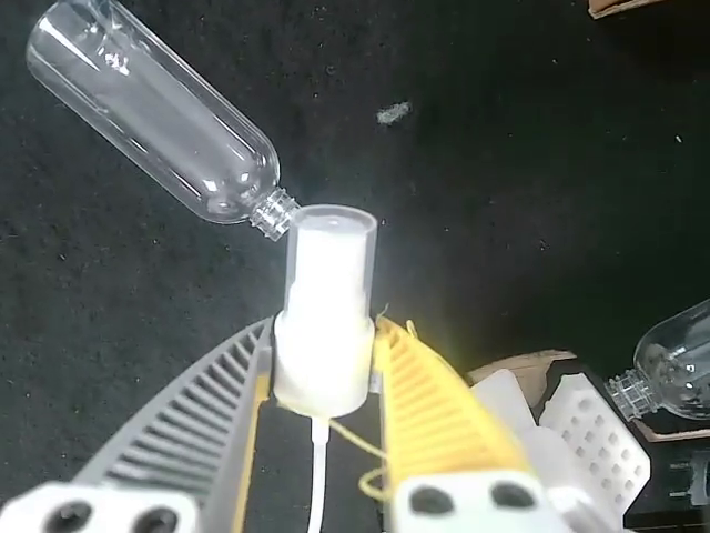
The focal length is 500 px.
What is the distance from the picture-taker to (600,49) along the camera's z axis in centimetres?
19.6

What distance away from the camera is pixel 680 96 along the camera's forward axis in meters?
0.197

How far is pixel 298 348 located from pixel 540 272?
0.144 meters

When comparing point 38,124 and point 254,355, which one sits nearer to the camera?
point 254,355

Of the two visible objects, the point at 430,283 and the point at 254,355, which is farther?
the point at 430,283

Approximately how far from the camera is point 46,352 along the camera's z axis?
27.0 centimetres

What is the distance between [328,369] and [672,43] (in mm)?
184

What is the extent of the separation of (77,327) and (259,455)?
0.117 metres

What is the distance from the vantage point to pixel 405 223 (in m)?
0.225

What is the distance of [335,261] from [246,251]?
134 millimetres

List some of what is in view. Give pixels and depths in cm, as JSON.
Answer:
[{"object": "edge bottle", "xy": [678, 360], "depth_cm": 20.8}]

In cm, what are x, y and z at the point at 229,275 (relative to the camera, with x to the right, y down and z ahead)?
(-5.4, 0.8, 24.4)

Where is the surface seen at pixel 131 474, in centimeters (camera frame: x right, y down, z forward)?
(-3.3, 3.4, 8.1)

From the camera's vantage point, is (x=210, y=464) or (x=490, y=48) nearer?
(x=210, y=464)

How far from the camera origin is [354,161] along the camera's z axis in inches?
8.66

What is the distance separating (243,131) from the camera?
20.4 cm

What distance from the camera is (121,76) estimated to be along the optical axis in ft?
0.622

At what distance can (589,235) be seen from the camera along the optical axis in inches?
8.52
